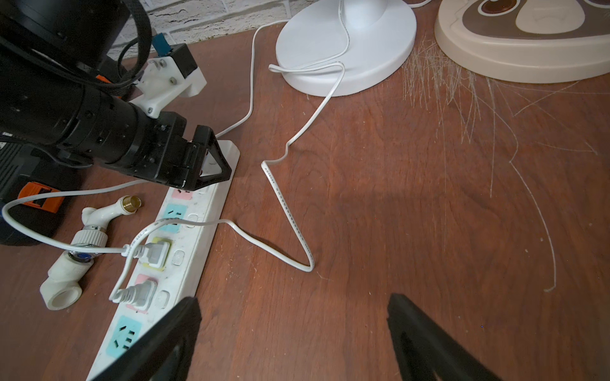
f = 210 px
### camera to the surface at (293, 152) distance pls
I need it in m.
That's 0.295 metres.

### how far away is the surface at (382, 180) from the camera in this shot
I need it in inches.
About 9.6 inches.

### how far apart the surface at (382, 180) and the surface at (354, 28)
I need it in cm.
Somewhere around 23.0 centimetres.

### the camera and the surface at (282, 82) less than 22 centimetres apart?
no

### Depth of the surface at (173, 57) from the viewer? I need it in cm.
About 20.2 centimetres.

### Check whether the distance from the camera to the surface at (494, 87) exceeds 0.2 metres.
yes

